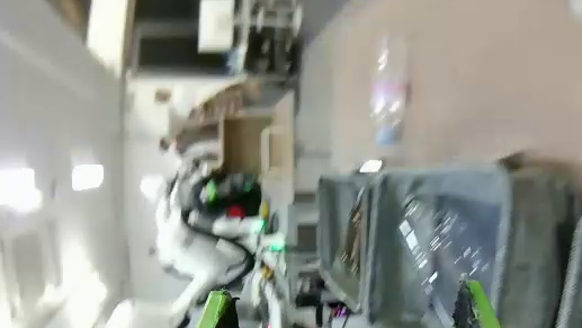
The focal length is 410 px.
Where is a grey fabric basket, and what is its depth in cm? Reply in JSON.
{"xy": [339, 191], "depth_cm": 84.8}
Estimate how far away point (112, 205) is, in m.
4.530
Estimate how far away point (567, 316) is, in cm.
25.2
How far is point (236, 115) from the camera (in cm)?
247.9
